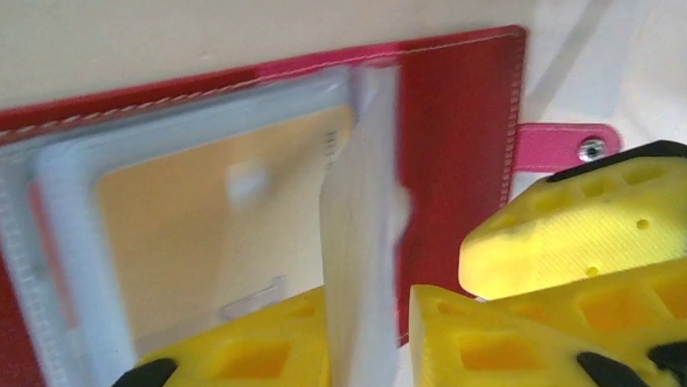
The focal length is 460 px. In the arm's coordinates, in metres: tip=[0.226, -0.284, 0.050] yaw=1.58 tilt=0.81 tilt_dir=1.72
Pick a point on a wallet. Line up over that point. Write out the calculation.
Wallet: at (155, 205)
Where the gripper would land: (293, 254)
Offset right in the picture ≈ -0.029 m
Offset up in the picture ≈ 0.024 m
Picture right, in the arm's axes = (cos(yaw), sin(yaw)) = (cos(1.58), sin(1.58)) = (-0.009, 1.000)
Picture up, in the arm's axes = (-sin(yaw), cos(yaw)) = (-1.000, -0.009)
Move = offset right × picture right + offset up × picture up = -0.029 × (-0.009, 1.000) + 0.024 × (-1.000, -0.009) = (-0.024, -0.029) m
New position = tip + move = (0.226, -0.284) + (-0.024, -0.029) = (0.202, -0.313) m
Distance to move = √((-0.024)² + (-0.029)²) = 0.038 m
Lined up already (within 0.02 m)? 0.038 ≥ 0.02, so no
